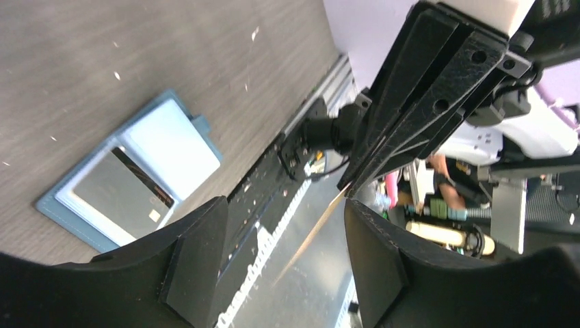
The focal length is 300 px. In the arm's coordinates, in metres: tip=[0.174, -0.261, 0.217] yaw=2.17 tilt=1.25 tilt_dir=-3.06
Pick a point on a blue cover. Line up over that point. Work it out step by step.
Blue cover: pixel (49, 205)
Spot straight below the gripper: (100, 197)
Offset right in the picture ≈ -0.036 m
Offset up in the picture ≈ -0.006 m
Picture right, in the arm's axes = (cos(yaw), sin(yaw)) = (cos(2.17), sin(2.17)) = (-0.564, 0.826)
Picture up, in the arm's axes = (-sin(yaw), cos(yaw)) = (-0.826, -0.564)
Move = offset right * picture right + offset up * picture up = -0.036 * (-0.564, 0.826) + (-0.006) * (-0.826, -0.564) = (0.025, -0.026) m
Target = tip + move = (0.174, -0.261) + (0.025, -0.026) = (0.199, -0.287) m
Length of the move = sqrt(0.025^2 + (-0.026)^2) = 0.036 m
Lined up before the move (within 0.02 m)? 0.036 >= 0.02, so no
